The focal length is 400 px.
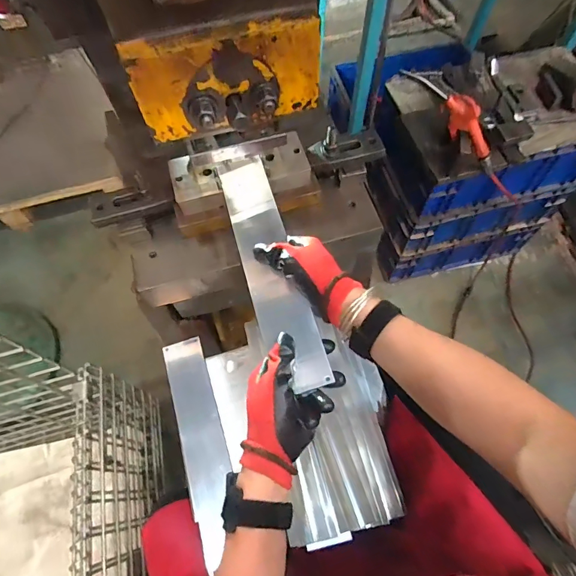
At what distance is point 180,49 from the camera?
31.8 cm

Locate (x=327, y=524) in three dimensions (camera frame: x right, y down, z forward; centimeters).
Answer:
(5.1, 31.1, 52.2)

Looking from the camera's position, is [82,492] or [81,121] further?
[81,121]

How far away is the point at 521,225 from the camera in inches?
45.42

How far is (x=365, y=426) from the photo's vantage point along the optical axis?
1.822 feet

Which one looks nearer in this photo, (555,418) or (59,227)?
(555,418)

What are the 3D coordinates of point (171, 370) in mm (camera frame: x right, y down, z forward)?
(-185, 131, 631)

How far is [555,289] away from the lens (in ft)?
4.168

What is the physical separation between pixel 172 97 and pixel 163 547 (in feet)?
1.867

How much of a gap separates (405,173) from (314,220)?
51.9 cm

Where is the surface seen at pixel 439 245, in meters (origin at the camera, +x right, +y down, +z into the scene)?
(0.441, -0.125, 1.161)

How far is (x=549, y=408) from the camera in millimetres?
327

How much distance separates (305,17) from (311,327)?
290 mm

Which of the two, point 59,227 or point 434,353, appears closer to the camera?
point 434,353

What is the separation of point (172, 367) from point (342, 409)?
0.274m

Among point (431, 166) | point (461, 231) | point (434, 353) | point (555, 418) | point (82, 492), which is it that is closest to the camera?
point (555, 418)

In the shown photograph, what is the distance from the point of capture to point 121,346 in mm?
1381

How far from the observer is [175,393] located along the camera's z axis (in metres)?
0.617

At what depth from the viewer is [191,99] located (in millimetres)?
360

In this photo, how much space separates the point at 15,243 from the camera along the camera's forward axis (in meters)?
1.246

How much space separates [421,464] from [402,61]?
3.335 ft

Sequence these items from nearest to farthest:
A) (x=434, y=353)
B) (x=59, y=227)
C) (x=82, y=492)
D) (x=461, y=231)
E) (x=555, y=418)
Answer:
1. (x=555, y=418)
2. (x=434, y=353)
3. (x=82, y=492)
4. (x=461, y=231)
5. (x=59, y=227)

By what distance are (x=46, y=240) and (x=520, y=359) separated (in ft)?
4.866
